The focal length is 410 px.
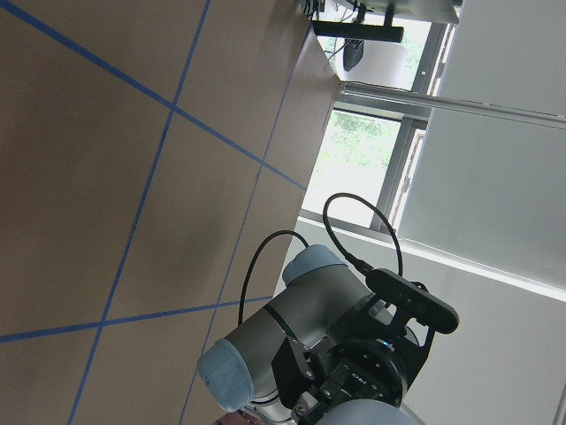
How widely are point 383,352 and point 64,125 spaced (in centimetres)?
48.3

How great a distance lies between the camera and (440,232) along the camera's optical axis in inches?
93.52

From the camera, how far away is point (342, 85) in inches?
56.77

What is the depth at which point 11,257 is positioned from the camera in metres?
0.528

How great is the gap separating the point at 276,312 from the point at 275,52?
0.666 metres

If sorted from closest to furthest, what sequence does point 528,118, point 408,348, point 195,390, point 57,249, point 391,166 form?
point 408,348, point 57,249, point 195,390, point 528,118, point 391,166

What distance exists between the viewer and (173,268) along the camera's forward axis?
86.4cm

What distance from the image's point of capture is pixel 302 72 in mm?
1146

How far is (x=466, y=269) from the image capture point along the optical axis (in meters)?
2.275

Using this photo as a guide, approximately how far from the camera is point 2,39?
0.445 meters

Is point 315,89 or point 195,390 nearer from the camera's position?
point 195,390

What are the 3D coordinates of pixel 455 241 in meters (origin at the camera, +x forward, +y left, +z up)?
(2.342, -0.981, -0.154)

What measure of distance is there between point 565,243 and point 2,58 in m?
2.481

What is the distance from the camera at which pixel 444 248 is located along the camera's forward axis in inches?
92.93

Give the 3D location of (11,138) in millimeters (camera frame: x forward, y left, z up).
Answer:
(485, 323, 90)

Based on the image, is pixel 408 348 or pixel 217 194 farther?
pixel 217 194

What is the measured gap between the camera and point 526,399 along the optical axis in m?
2.116

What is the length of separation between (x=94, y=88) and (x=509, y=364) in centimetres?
236.0

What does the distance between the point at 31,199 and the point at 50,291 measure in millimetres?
149

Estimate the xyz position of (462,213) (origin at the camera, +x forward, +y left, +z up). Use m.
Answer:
(2.338, -1.020, 0.002)

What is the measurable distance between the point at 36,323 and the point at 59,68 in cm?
35.8

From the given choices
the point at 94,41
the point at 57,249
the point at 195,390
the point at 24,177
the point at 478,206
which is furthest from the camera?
the point at 478,206
